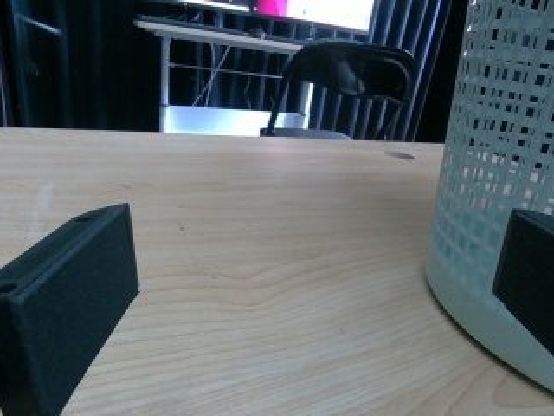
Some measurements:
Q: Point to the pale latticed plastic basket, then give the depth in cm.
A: <553, 111>, 15.0 cm
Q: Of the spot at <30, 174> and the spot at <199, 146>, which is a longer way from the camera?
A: The spot at <199, 146>.
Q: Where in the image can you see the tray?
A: Not in frame.
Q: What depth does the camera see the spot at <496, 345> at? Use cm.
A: 19.2 cm.
